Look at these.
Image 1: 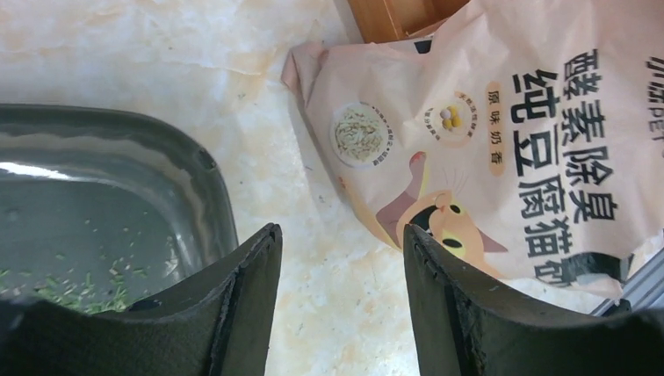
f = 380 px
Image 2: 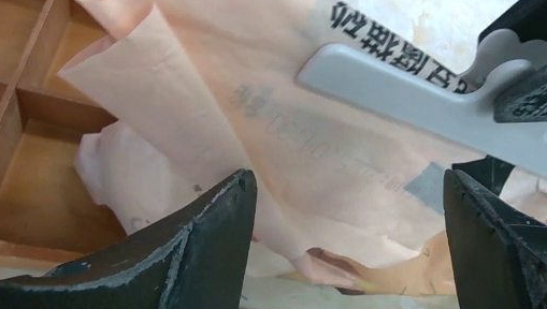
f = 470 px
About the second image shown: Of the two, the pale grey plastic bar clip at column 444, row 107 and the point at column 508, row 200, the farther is the point at column 508, row 200.
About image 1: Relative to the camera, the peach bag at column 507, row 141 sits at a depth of 22 cm.
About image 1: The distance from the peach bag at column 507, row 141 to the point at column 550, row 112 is 3 cm.
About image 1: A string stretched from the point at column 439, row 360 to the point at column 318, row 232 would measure 25 cm.
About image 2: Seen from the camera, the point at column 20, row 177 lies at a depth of 30 cm.
